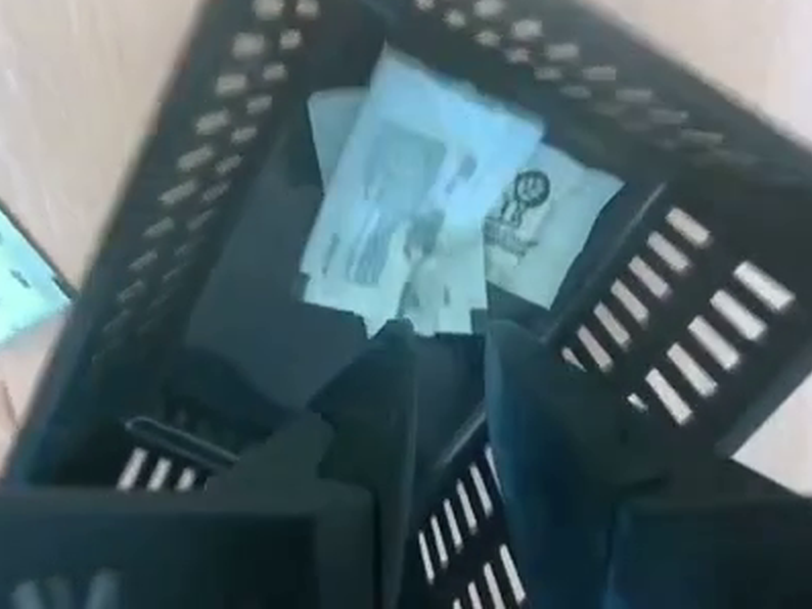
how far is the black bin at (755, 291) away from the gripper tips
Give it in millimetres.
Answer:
61 mm
